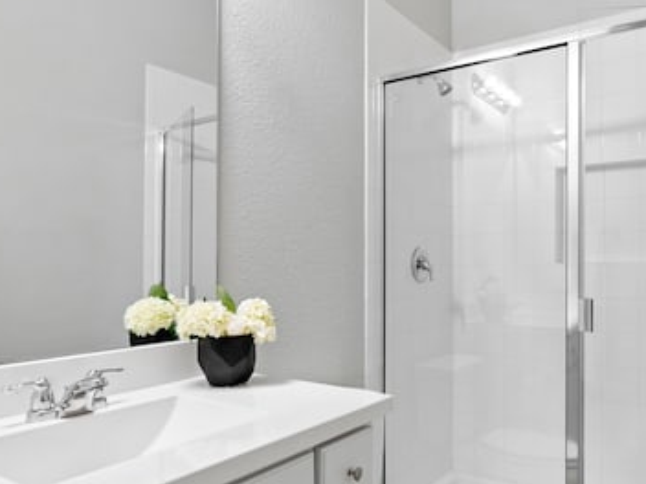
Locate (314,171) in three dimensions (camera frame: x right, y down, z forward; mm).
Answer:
(-18, -219, 1849)

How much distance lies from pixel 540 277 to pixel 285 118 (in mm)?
1181

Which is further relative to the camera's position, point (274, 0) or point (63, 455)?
point (274, 0)

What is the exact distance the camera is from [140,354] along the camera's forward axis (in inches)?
52.9

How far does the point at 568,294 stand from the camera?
5.75ft

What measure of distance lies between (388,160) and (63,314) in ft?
4.13

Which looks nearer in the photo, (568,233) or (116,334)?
(116,334)

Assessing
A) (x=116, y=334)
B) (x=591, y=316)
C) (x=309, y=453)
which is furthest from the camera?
(x=591, y=316)

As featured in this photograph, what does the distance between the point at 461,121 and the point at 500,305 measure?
30.1 inches

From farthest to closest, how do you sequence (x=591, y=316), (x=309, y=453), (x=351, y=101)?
(x=351, y=101), (x=591, y=316), (x=309, y=453)

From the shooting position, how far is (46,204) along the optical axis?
4.01 feet

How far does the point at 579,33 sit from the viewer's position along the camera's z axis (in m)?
1.73

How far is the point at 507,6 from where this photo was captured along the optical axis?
2526 millimetres

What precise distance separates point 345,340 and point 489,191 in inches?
35.5

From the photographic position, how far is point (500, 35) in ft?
8.37

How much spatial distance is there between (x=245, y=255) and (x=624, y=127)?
3.87 feet

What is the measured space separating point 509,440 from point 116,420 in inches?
65.8

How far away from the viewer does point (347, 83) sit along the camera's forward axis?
1999mm

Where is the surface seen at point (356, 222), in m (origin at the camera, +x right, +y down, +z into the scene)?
(0.12, -0.06, 2.01)

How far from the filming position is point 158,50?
4.73ft

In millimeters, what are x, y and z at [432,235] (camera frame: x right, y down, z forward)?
(444, -24, 2298)

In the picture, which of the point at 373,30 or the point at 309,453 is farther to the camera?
the point at 373,30

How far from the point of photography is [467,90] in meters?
2.24
